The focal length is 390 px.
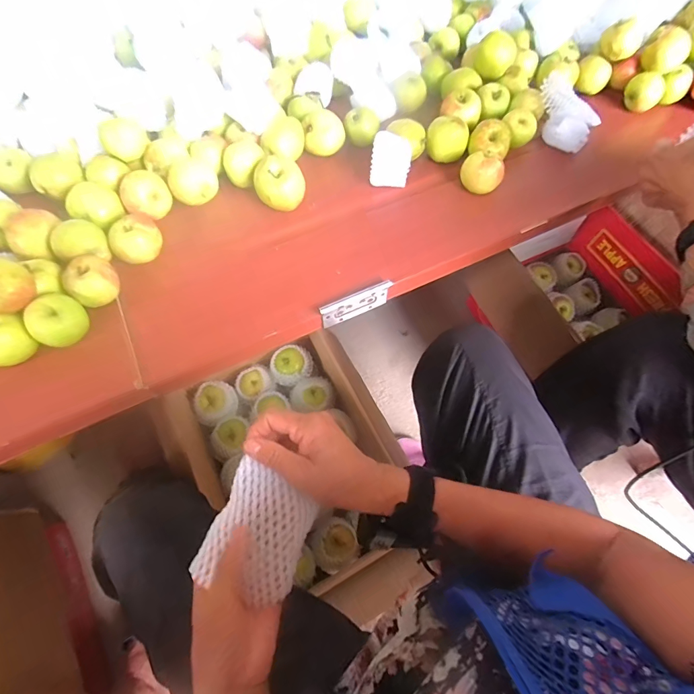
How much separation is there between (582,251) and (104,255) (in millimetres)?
962

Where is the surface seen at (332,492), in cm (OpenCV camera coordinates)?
(-1.2, 11.8, 31.7)

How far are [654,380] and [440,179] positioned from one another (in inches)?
16.43

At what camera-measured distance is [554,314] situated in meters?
0.696

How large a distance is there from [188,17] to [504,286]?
74.8cm

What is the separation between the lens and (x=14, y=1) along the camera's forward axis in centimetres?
64.6

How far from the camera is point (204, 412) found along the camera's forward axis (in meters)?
0.692

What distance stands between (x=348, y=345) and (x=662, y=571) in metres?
0.746

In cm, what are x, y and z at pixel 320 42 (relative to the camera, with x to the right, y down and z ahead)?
(-4.8, -54.7, 70.2)

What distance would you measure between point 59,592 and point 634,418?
865mm

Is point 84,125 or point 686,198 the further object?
point 84,125

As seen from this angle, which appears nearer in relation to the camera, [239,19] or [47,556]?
[47,556]

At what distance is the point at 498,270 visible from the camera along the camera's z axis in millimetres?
773

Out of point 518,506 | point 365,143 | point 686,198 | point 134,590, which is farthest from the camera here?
point 365,143

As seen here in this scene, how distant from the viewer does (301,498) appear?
0.326 m

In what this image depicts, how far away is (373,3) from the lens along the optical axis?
73.7 centimetres

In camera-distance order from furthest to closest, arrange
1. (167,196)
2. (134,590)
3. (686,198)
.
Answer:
(167,196) → (686,198) → (134,590)

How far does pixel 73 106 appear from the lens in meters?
0.611

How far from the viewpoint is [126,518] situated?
370mm

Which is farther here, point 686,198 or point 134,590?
point 686,198

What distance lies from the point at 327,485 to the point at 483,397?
9.32 inches

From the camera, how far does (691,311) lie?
0.440 m

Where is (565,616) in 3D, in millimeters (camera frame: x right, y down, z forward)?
(132, 163, 237)
